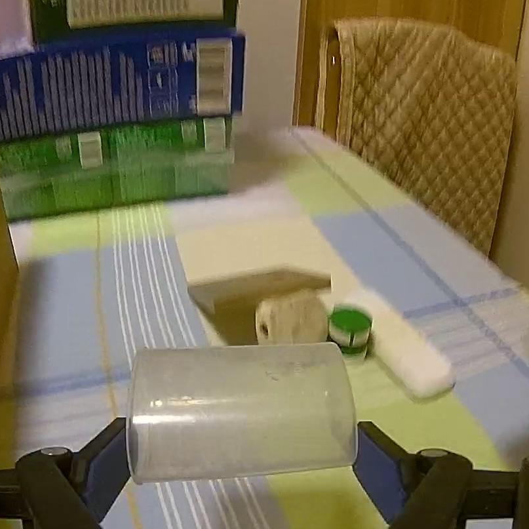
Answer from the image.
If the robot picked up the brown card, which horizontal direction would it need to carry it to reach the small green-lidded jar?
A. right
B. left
A
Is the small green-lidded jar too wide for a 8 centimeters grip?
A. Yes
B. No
B
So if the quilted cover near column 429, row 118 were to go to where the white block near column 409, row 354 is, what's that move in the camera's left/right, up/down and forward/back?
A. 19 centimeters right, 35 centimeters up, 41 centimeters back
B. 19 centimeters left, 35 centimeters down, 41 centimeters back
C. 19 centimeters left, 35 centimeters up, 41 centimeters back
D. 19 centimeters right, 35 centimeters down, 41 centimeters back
B
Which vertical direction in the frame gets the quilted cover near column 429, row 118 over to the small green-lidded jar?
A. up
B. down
B
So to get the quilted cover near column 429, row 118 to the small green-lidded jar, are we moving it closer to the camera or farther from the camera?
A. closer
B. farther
A
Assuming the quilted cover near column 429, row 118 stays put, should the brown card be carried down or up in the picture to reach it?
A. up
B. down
A
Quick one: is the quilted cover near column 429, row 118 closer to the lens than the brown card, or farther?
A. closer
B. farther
B
